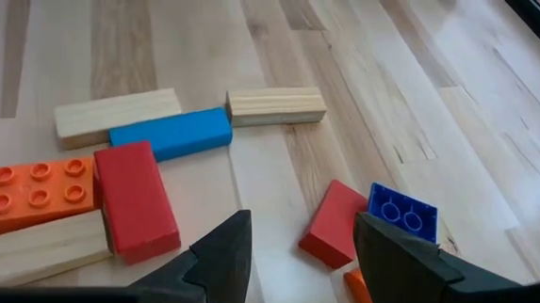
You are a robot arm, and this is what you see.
Say the depth of the blue block located at 182,135.
Options: 400 mm | 201 mm | 101 mm
201 mm
real length of the red block located at 144,231?
Options: 63 mm | 9 mm | 17 mm | 33 mm
63 mm
What distance separates the orange block located at 24,196 from the camera?
Options: 157 mm | 94 mm
157 mm
Estimate the camera's range to the red block located at 144,231.
Options: 153 mm | 217 mm | 440 mm | 309 mm
153 mm
